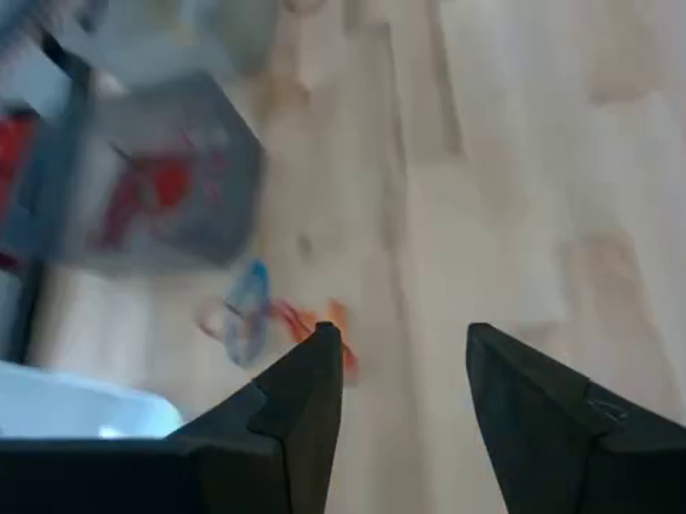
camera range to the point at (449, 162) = 33.2 cm
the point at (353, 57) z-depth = 40.7 cm
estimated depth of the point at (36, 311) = 44.4 cm
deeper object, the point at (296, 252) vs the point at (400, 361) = the point at (296, 252)
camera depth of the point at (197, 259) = 35.5 cm
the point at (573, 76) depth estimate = 31.7 cm
